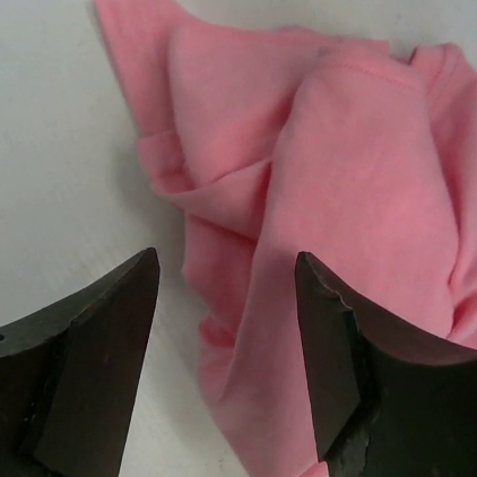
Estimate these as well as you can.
Quick one: fingertip distance to the pink cloth near (293, 141), in inches? Reply in plain English.
Answer: roughly 2.0 inches
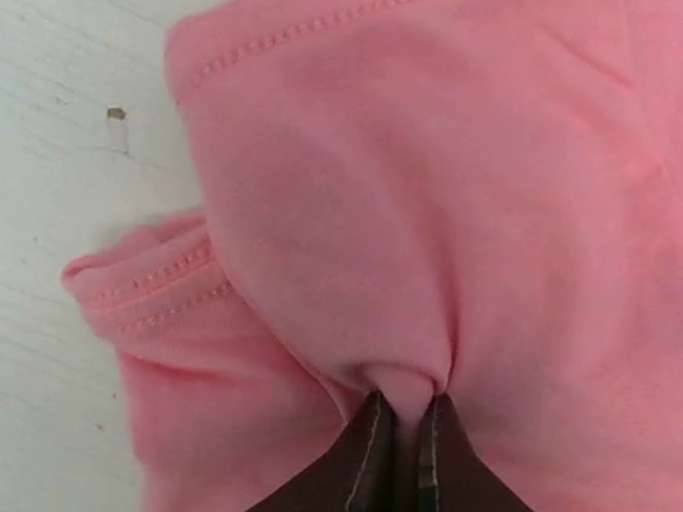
Quick one: fingertip distance to the pink cloth near (530, 159), in inches? Reply in plain English.
Answer: roughly 2.3 inches
